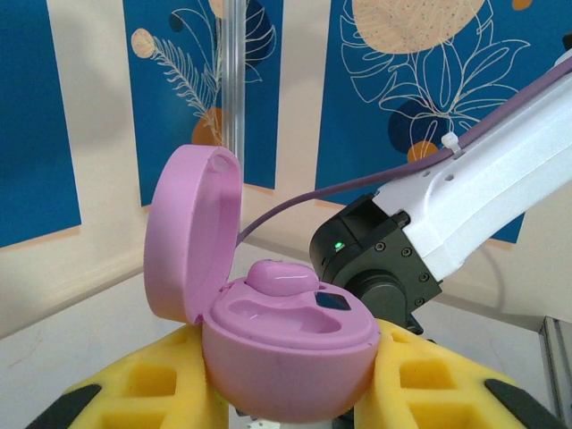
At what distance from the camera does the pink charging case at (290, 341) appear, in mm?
67
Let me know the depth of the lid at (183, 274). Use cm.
8
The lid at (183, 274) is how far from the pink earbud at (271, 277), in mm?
23
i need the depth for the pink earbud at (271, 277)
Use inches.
4
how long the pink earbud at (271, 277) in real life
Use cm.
2
